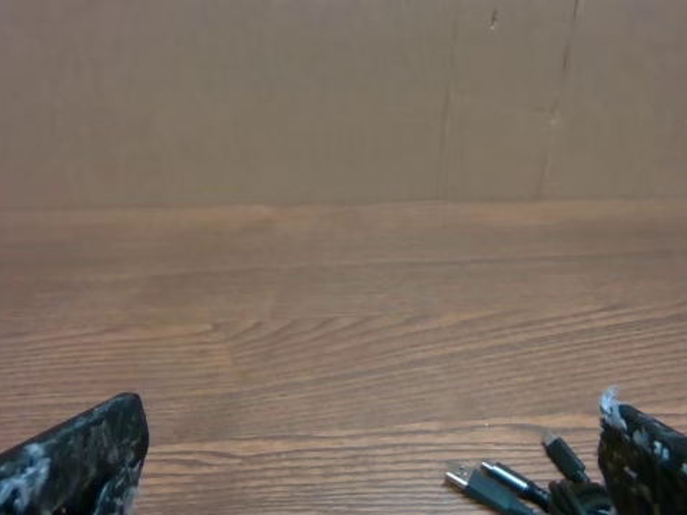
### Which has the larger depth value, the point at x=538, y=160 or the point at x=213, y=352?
The point at x=538, y=160 lies farther out.

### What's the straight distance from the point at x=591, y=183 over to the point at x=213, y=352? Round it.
approx 55 cm

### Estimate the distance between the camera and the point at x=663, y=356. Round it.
I'd estimate 35 cm.

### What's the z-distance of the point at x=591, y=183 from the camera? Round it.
Roughly 63 cm.

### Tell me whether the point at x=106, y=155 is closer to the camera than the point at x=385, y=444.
No.

